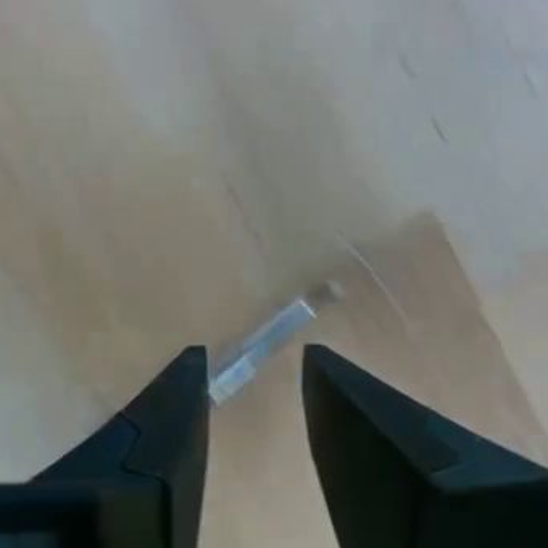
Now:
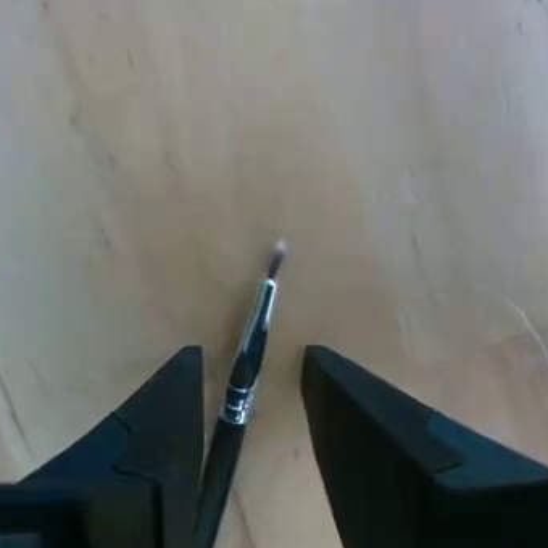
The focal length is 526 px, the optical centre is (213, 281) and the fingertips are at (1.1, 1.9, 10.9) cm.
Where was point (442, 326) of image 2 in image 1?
[277, 267]
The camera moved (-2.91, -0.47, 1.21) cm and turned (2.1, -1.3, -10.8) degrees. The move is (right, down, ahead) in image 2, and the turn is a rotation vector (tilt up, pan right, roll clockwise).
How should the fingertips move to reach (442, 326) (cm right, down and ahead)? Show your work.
Same point in image 1: (277, 267)
Lens distortion: small
Without the rotation = (277, 267) rotated by (-2.1, 1.3, 10.8) degrees = (289, 300)
Shift in x = 289 - 442 = -153 px
Pixels from centre = 289 - 213 = 76 px
Depth = (focal length × move right - pixels from centre × move ahead) / shift = (526 × (-2.91) - 76 × 1.21) / (-153) = (-1530.66 - 91.96) / (-153) = -1622.62 / (-153) = 10.6 cm
Right of the camera = (x - centre x) × depth / focal length = (442 - 213) × 10.6 / 526 = 4.6 cm
Down from the camera = (y - centre y) × depth / focal length = (326 - 281) × 10.6 / 526 = 0.9 cm
Offset = (right, down, depth) - fingertips = (4.6, 0.9, 10.6) - (1.1, 1.9, 10.9) = (3.5, -1.0, -0.3) cm
Between the fingers? maybe
